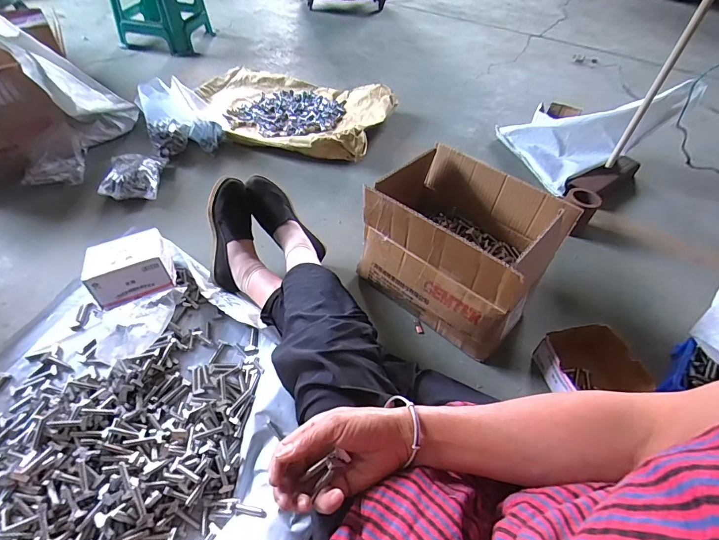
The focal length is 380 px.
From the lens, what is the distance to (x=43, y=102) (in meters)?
1.120

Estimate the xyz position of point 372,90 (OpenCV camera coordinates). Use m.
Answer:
(0.050, -0.681, 1.455)

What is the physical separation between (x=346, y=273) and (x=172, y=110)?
80.6 cm

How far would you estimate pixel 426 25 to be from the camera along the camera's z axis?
223.3cm

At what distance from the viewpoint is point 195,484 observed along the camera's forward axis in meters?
0.586

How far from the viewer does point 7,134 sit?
1.072 m

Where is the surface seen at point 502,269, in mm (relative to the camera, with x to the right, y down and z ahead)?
(224, -1, 602)

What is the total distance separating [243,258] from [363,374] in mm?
452

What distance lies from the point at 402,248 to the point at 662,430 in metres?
0.520

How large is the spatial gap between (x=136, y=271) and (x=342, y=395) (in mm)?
577

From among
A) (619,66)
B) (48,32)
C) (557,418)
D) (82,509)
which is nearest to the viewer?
(557,418)

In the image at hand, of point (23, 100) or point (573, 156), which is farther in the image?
point (573, 156)

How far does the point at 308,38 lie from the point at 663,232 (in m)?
1.831

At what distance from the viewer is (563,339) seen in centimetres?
76.0

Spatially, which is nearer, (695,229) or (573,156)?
(695,229)

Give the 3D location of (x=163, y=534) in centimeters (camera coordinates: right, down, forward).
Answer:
(-28.6, 38.5, 55.9)

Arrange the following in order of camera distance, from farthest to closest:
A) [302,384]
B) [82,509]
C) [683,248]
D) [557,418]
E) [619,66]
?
[619,66] → [683,248] → [82,509] → [302,384] → [557,418]

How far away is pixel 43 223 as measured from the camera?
100.3 centimetres

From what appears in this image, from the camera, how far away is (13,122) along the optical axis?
3.521ft

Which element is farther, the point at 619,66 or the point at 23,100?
the point at 619,66

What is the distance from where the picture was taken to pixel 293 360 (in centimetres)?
47.0

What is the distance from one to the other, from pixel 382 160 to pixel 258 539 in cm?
111.2

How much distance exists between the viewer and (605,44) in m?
2.252
